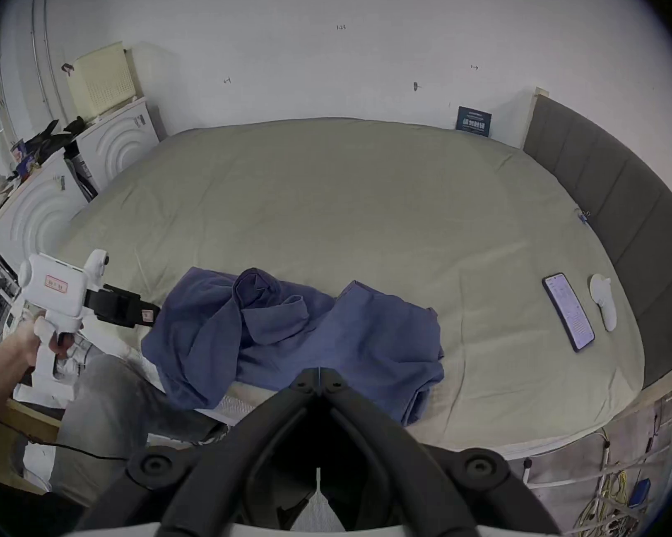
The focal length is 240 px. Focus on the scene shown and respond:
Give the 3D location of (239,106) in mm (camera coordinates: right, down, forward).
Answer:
(-521, -906, 1033)

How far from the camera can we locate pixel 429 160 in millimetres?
645

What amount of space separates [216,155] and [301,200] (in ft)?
1.672

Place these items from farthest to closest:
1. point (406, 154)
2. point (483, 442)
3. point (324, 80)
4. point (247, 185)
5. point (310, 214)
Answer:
point (324, 80) > point (406, 154) > point (247, 185) > point (310, 214) > point (483, 442)

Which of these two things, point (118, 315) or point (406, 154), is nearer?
point (118, 315)

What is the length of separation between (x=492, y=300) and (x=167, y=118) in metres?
1.918

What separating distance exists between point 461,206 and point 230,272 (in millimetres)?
513

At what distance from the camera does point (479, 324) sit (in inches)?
12.38

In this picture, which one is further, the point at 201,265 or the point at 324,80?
the point at 324,80

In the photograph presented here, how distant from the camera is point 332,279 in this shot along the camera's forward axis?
375 mm

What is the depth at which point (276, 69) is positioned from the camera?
0.866 metres

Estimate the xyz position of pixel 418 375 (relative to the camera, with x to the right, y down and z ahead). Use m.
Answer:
(0.089, 0.113, 0.225)

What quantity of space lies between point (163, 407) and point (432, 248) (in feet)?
2.036

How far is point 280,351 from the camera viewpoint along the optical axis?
264 millimetres

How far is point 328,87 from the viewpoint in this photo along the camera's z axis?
35.82 inches

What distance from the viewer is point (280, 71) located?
0.872m

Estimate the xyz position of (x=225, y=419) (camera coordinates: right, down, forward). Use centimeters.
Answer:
(-15.8, 22.3, 27.3)

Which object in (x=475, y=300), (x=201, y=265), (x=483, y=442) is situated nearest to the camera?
(x=483, y=442)

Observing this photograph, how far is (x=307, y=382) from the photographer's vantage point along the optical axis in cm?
9.3

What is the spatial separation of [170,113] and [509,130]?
79.47 inches

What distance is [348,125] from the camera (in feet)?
2.912

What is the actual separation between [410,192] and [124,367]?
0.712 m

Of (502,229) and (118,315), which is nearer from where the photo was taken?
(118,315)
